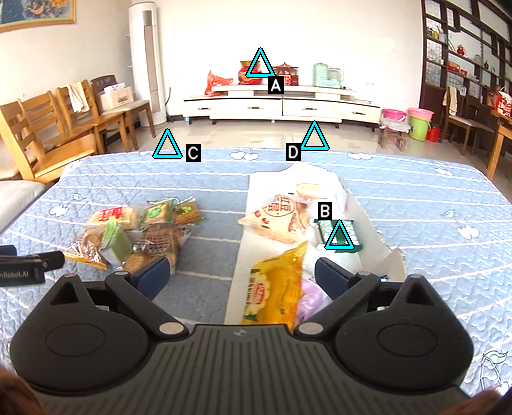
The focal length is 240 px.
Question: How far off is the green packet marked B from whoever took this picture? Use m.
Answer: It's roughly 0.29 meters from the lens.

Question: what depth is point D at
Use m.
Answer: Looks like 2.30 meters.

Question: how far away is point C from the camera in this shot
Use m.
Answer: Somewhere near 2.29 meters.

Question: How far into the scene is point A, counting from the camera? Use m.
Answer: Roughly 2.43 meters.

